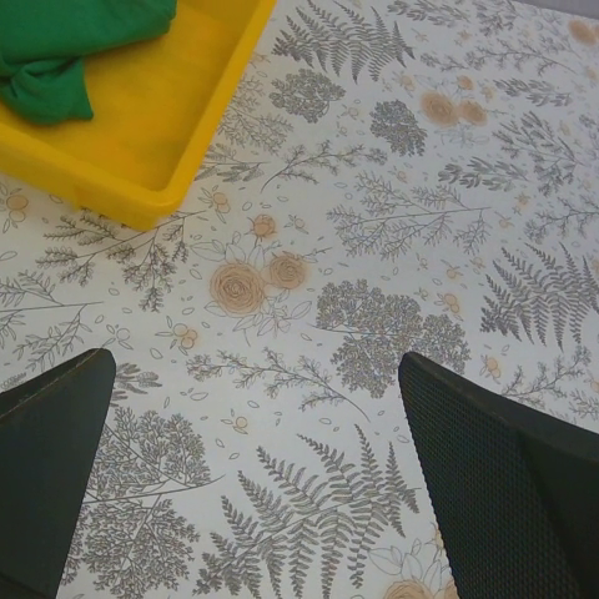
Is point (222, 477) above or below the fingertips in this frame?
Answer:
In the frame, point (222, 477) is below the fingertips.
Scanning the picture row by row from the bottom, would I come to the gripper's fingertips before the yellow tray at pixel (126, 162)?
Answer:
Yes.
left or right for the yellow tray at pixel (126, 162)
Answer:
Should be left.
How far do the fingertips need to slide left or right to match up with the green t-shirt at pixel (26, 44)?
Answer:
Just about 5.9 inches to the left.
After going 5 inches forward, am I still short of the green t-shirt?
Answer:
Yes
